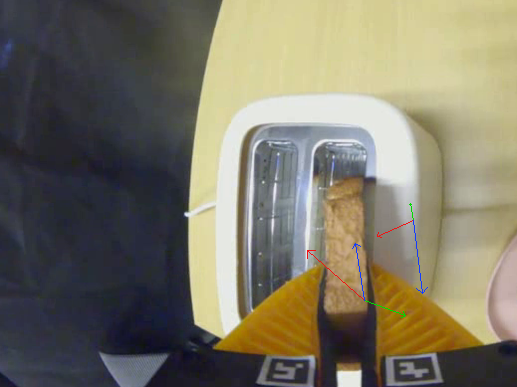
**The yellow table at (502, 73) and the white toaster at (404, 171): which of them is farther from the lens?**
the yellow table

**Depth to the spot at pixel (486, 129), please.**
243mm

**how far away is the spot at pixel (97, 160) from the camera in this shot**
589mm

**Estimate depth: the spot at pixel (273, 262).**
207mm

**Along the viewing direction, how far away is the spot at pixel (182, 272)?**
805mm

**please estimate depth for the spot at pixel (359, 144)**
152mm

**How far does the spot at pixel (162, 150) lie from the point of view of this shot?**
674mm

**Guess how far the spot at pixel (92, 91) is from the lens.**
526mm

